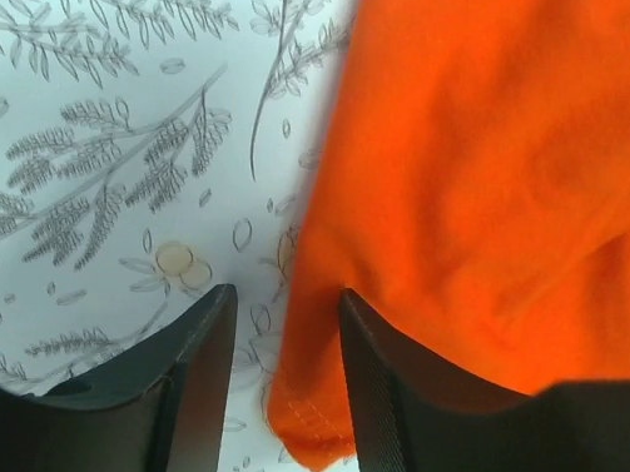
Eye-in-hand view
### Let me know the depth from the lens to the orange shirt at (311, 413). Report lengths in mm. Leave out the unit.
166

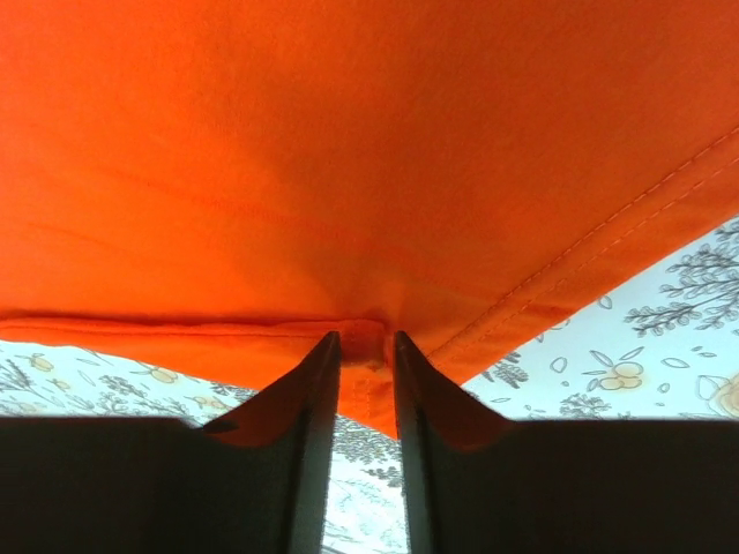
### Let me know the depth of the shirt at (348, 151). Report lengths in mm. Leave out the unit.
112

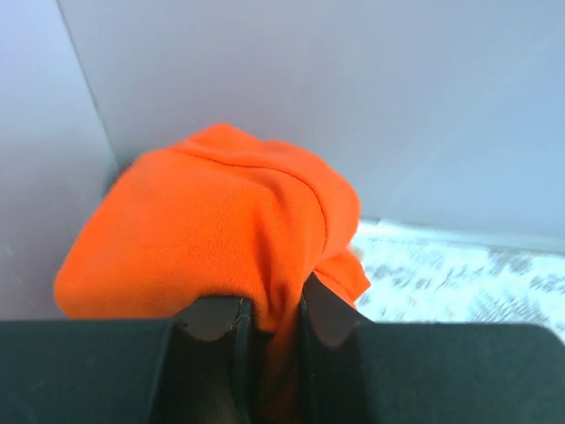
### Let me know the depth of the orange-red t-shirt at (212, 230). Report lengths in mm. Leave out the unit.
99

